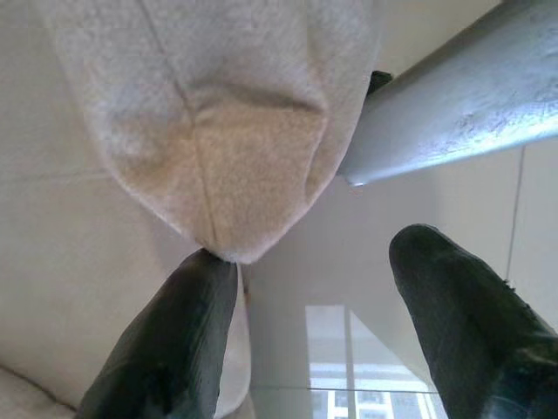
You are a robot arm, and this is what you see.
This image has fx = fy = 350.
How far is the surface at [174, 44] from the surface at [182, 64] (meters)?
0.004 meters
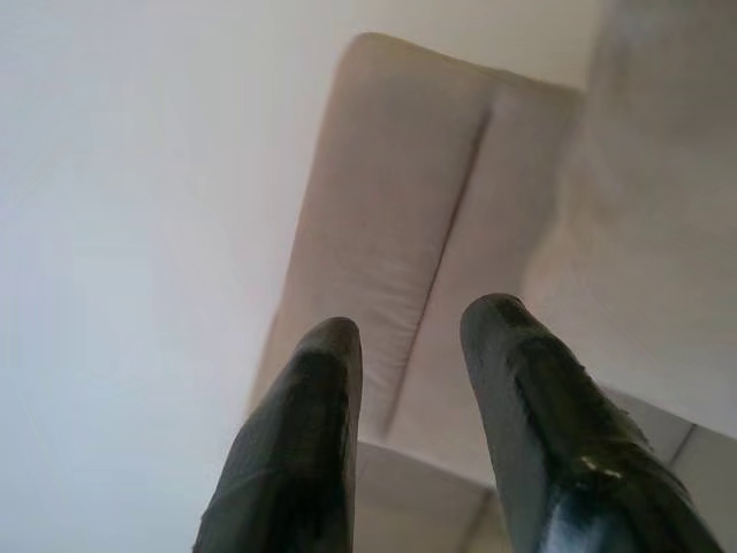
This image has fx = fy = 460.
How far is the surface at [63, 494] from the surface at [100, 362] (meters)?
0.302 meters
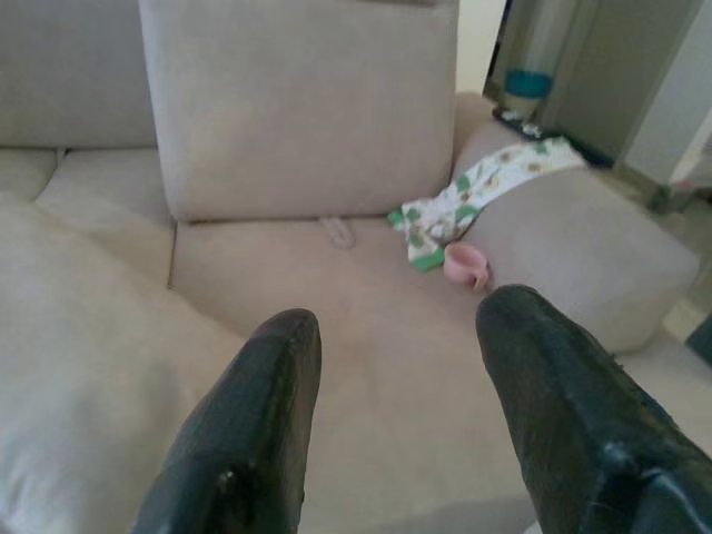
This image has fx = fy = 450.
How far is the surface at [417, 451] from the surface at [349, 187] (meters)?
0.542 meters
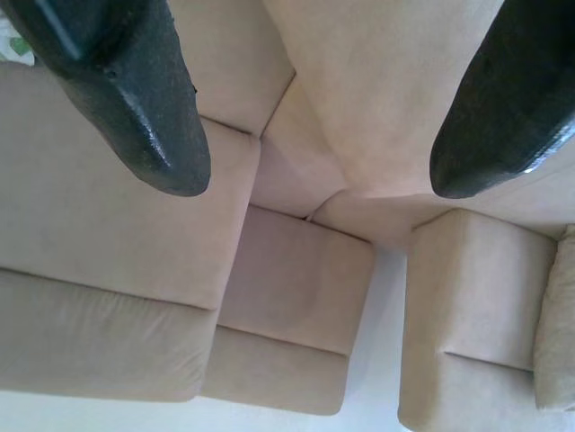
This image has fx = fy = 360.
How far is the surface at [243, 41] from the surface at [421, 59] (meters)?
0.312 meters
